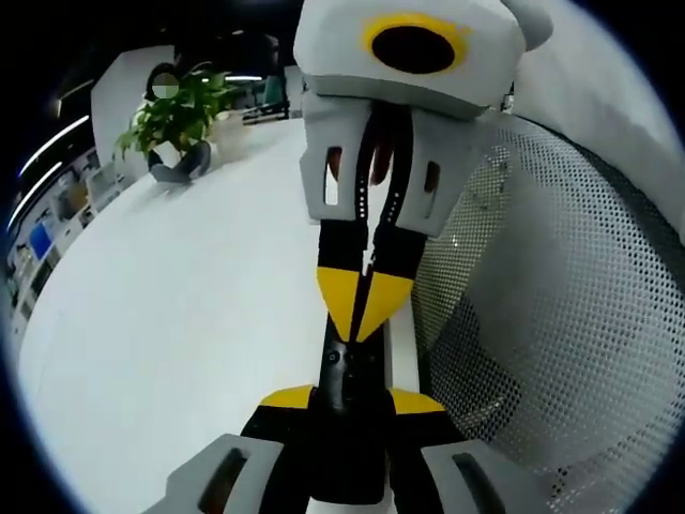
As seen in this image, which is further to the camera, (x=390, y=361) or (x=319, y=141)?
(x=390, y=361)

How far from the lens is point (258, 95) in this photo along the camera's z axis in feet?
12.77

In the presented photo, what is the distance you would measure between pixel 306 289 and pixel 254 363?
0.07 meters

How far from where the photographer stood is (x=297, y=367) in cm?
13.6

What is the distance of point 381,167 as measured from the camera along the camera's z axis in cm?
13.3

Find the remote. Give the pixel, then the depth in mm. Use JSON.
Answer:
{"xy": [348, 377], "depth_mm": 115}

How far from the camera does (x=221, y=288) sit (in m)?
0.18

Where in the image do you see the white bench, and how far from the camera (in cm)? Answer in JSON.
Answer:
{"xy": [193, 321], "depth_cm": 15.5}

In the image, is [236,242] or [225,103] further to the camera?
[225,103]

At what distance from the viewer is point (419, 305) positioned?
0.18 meters

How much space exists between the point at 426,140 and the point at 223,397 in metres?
0.19

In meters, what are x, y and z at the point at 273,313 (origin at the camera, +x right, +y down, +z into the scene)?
(-0.063, 0.029, 0.166)

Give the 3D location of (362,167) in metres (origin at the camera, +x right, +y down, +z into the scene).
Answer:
(0.004, -0.051, 0.099)

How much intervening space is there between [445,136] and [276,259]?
0.18 metres

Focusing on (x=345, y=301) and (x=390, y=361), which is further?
(x=390, y=361)

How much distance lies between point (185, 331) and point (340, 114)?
0.19 metres

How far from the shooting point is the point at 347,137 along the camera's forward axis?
8.7cm

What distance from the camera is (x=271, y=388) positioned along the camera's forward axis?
124 mm

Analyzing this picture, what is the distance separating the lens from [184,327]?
5.92 inches
